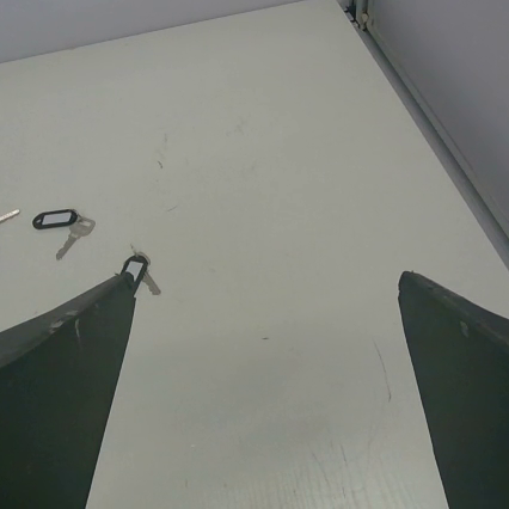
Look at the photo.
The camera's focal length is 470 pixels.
Compared with the jaws, the key @ x=83, y=227 is off to the left.
The z-distance from the camera to the key @ x=83, y=227 is 18.8 inches.
